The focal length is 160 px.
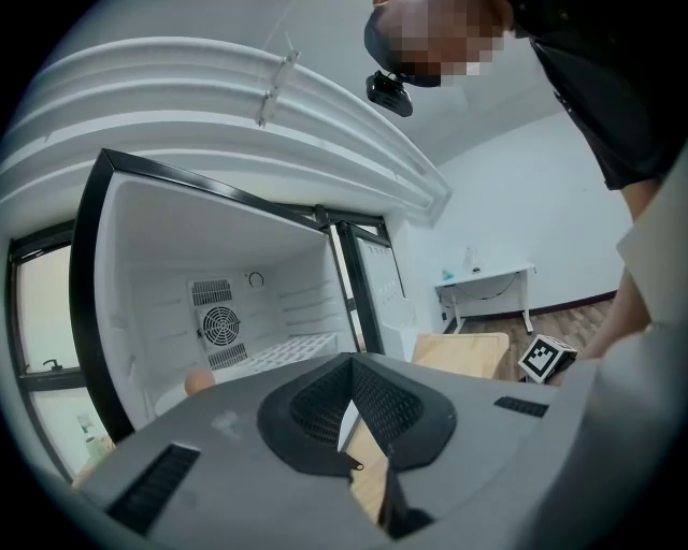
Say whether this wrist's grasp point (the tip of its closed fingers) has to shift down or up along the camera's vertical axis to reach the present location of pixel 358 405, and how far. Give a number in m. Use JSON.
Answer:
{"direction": "down", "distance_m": 0.035}

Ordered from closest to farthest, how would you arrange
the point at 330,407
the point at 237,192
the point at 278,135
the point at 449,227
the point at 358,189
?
the point at 330,407 < the point at 237,192 < the point at 278,135 < the point at 358,189 < the point at 449,227

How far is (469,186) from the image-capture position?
1.787 m

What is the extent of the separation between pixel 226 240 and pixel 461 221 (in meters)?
2.620

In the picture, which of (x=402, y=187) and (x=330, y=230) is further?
(x=402, y=187)

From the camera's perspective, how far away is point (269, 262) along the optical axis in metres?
0.418

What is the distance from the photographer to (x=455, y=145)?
1746mm

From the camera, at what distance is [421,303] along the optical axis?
1692 mm

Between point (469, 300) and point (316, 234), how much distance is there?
2436 mm

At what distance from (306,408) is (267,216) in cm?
23.3

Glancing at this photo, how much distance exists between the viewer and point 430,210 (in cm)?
223.5

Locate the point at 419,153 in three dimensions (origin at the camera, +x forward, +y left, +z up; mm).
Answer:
(1116, -622, 1031)

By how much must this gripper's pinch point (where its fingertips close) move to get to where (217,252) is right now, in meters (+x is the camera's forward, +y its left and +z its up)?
(0.150, 0.250, 0.095)

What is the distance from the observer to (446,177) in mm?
1972

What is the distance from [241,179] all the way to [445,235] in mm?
2491

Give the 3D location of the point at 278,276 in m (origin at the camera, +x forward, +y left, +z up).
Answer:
(0.434, 0.187, -0.005)

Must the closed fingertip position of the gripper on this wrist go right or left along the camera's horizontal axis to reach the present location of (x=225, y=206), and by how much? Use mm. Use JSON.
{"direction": "left", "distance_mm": 150}

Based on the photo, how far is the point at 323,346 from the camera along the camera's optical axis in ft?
1.033

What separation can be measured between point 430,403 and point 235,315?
0.397 m

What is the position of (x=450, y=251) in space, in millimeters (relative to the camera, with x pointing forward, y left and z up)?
(2130, -1532, 336)

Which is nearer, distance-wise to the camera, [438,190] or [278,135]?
[278,135]

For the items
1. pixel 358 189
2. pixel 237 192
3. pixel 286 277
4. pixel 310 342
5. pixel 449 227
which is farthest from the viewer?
pixel 449 227

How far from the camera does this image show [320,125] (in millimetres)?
726

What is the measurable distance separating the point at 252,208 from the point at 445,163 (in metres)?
2.846

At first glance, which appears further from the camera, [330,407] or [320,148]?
[320,148]

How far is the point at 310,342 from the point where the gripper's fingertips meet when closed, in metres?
0.272

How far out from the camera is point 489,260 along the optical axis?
1772 millimetres
